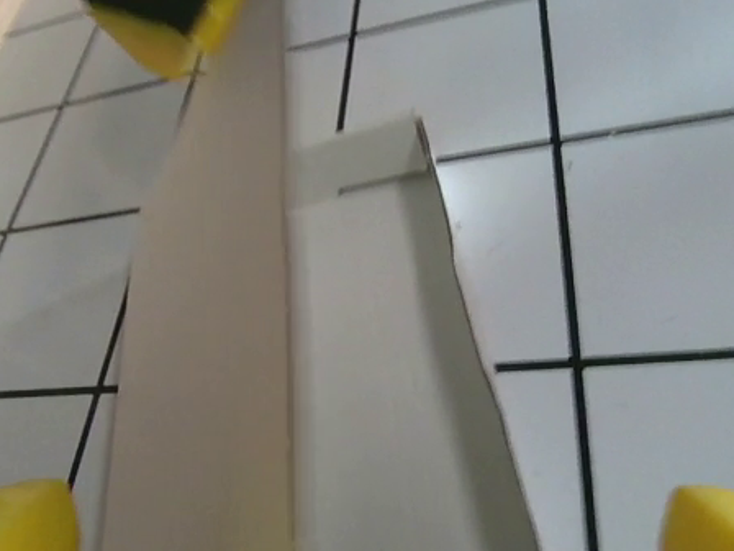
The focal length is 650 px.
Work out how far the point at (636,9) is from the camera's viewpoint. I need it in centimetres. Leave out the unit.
29.5
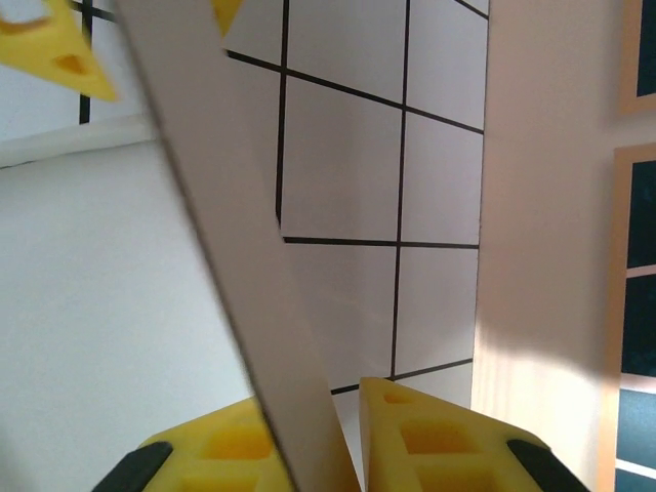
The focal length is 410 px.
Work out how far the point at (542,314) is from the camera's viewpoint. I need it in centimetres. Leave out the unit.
30.9
